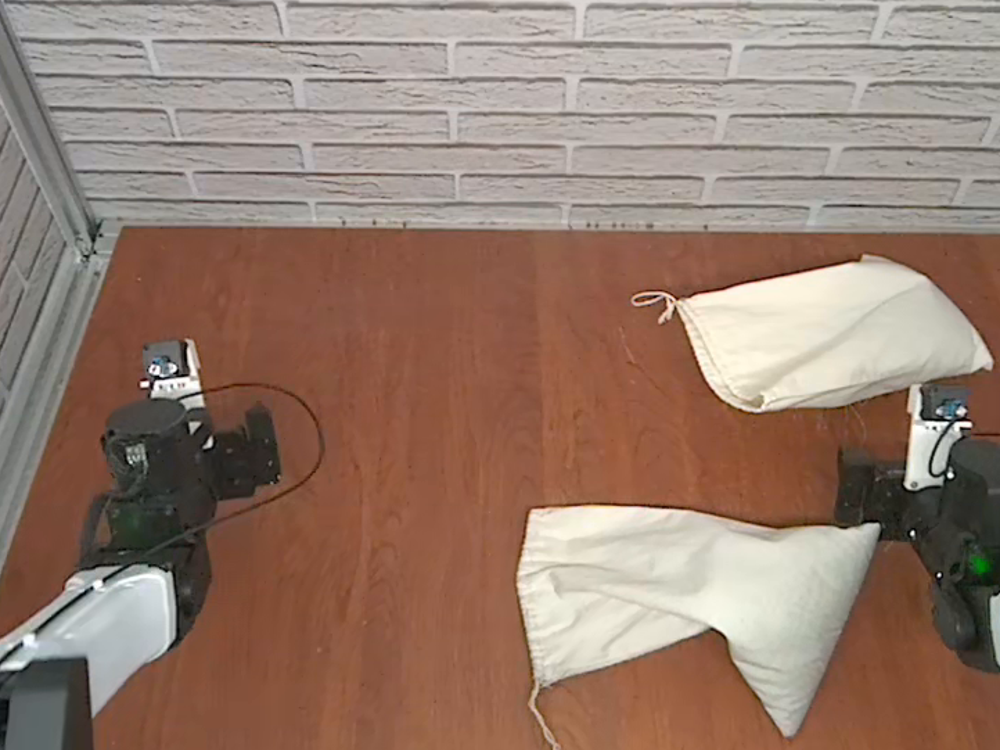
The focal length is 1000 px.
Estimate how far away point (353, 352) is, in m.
1.117
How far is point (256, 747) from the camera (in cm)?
84.6
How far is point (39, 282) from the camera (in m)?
1.182
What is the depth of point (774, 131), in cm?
115.8
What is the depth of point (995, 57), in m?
1.079
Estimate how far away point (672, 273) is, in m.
1.196
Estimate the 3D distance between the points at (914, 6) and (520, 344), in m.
0.543
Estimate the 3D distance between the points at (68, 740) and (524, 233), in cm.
87.1
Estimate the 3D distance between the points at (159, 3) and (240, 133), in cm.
17.3
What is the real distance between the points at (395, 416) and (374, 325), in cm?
12.8
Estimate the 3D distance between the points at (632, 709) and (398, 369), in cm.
43.3
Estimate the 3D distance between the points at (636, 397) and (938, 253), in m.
0.441
